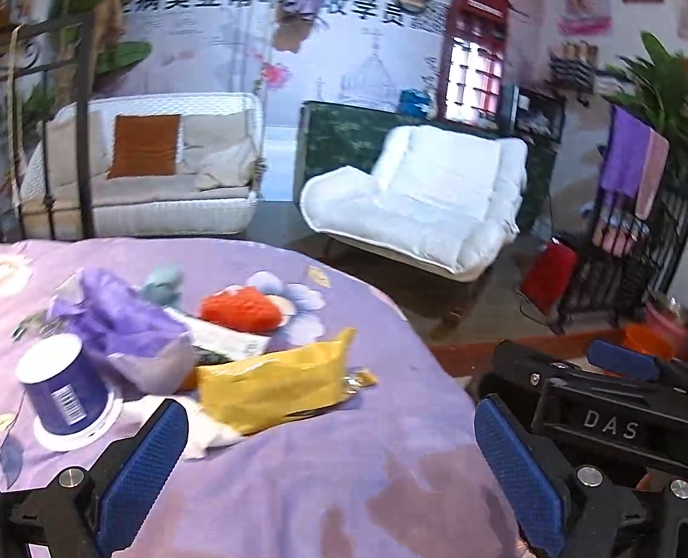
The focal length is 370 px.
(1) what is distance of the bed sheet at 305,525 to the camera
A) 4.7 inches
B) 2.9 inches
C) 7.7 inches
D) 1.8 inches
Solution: C)
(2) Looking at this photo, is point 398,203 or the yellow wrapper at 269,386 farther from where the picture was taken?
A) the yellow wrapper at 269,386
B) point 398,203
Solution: B)
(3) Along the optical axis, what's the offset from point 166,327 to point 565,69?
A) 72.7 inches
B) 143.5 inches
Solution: A)
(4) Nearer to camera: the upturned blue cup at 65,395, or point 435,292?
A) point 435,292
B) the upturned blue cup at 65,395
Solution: B)
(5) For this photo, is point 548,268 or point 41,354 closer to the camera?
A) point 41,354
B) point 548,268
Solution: A)
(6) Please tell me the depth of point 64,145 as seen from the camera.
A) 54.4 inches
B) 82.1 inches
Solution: A)
